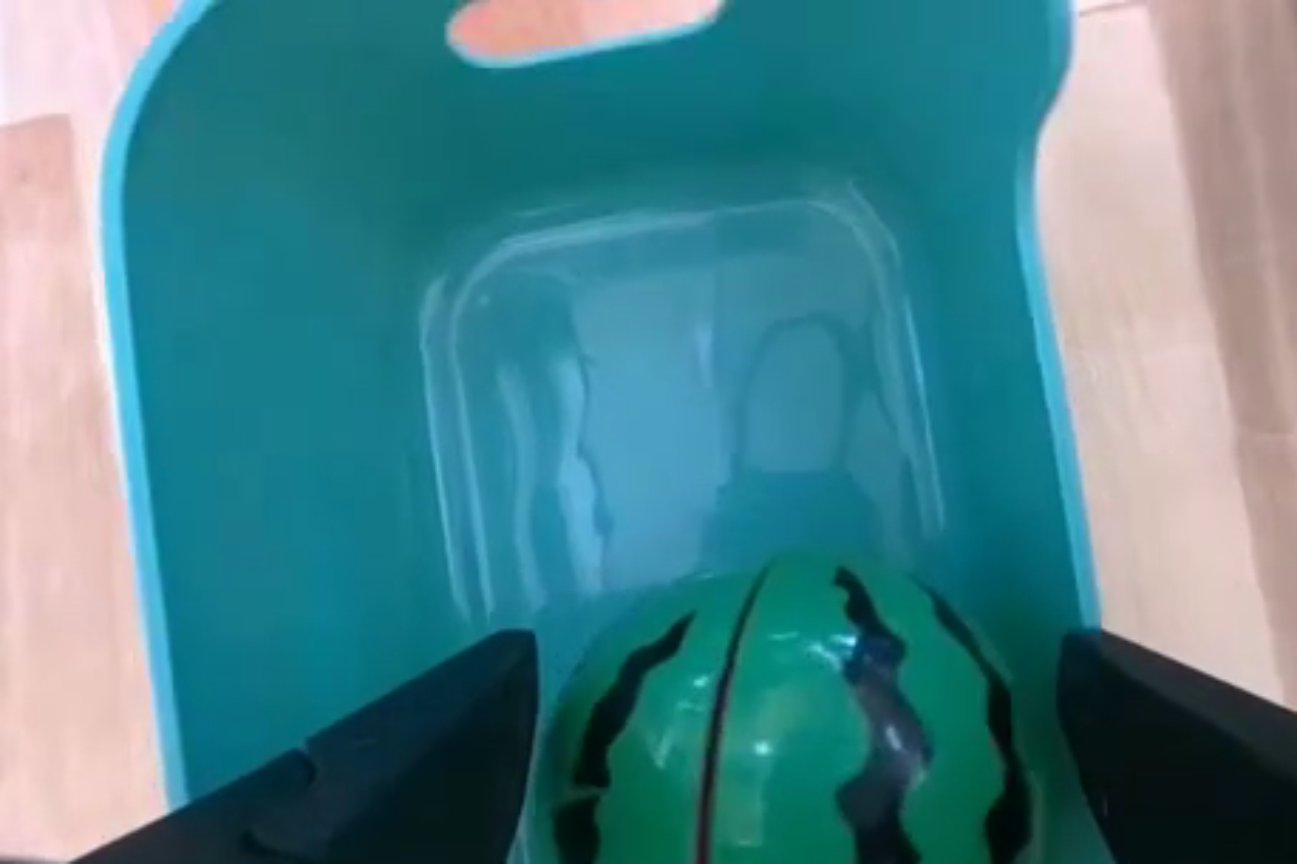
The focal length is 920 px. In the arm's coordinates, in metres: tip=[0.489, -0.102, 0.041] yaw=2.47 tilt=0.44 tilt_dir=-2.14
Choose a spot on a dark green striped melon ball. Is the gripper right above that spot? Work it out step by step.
Dark green striped melon ball: at (797, 794)
Where the gripper would land: (808, 678)
Gap right in the picture ≈ -0.002 m
Gap up in the picture ≈ -0.010 m
Picture right, in the arm's axes = (cos(yaw), sin(yaw)) = (cos(2.47), sin(2.47)) = (-0.783, 0.622)
Picture up, in the arm's axes = (-sin(yaw), cos(yaw)) = (-0.622, -0.783)
Move = gap right × picture right + gap up × picture up = -0.002 × (-0.783, 0.622) + (-0.010) × (-0.622, -0.783) = (0.008, 0.007) m
New position = tip + move = (0.489, -0.102) + (0.008, 0.007) = (0.497, -0.095) m
Distance to move = √(0.008² + 0.007²) = 0.011 m
Lined up (within 0.02 m)? 0.011 < 0.02, so yes
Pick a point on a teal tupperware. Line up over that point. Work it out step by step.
Teal tupperware: at (261, 426)
Where the gripper would land: (808, 678)
Gap right in the picture ≈ -0.068 m
Gap up in the picture ≈ 0.031 m
Picture right, in the arm's axes = (cos(yaw), sin(yaw)) = (cos(2.47), sin(2.47)) = (-0.783, 0.622)
Picture up, in the arm's axes = (-sin(yaw), cos(yaw)) = (-0.622, -0.783)
Move = gap right × picture right + gap up × picture up = -0.068 × (-0.783, 0.622) + 0.031 × (-0.622, -0.783) = (0.034, -0.067) m
New position = tip + move = (0.489, -0.102) + (0.034, -0.067) = (0.523, -0.169) m
Distance to move = √(0.034² + (-0.067)²) = 0.075 m
Lined up to begin with (within 0.02 m)? 0.075 ≥ 0.02, so no
